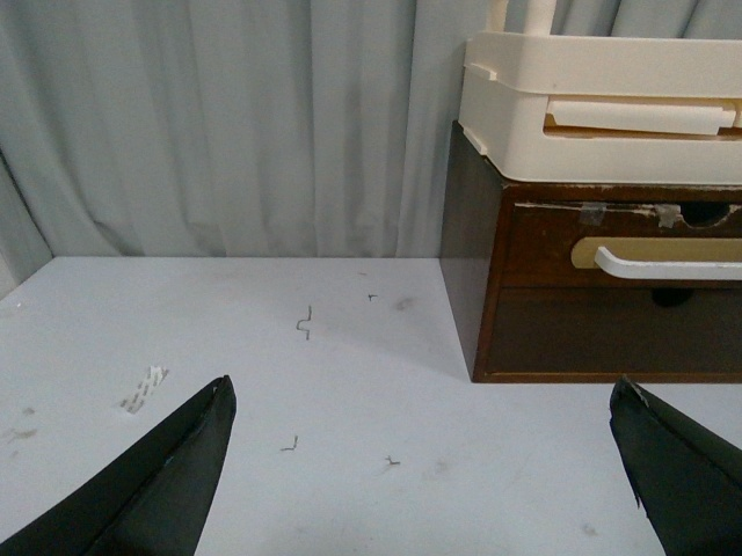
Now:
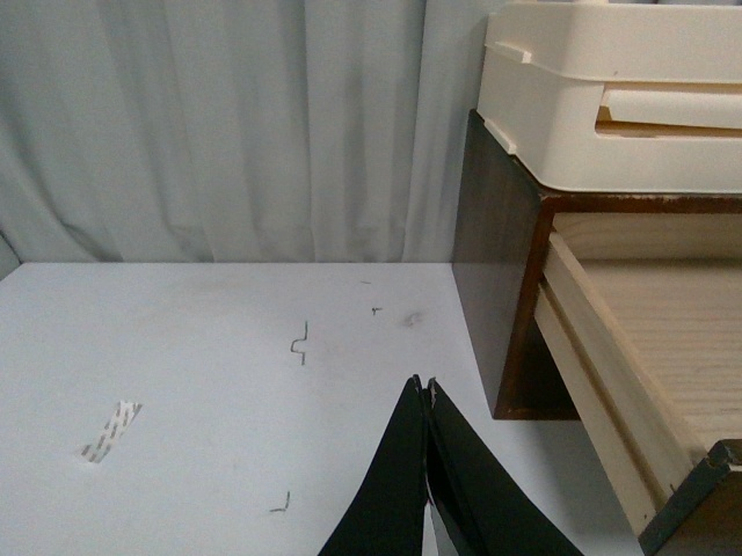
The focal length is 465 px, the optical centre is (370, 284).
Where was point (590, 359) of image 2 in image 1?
moved
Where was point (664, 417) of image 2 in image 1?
moved
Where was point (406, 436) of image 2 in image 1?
on the gripper
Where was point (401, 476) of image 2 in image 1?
on the gripper
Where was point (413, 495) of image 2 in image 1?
on the gripper
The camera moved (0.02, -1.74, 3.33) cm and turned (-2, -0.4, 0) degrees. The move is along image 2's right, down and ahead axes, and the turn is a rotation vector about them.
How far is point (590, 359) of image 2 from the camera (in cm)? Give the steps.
Match in image 1: it moved, so can't triangulate
Estimated depth ≈ 25.3 cm
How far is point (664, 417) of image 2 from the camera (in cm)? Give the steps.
Match in image 1: it moved, so can't triangulate
Estimated depth ≈ 18.1 cm
